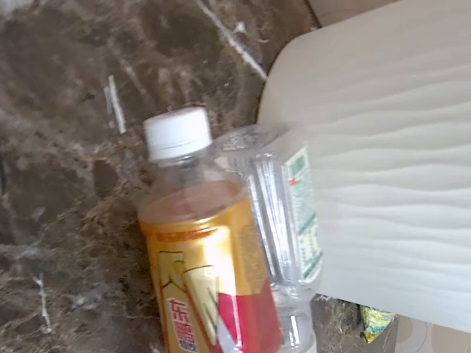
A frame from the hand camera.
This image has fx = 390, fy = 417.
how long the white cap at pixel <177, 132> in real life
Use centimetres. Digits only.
3
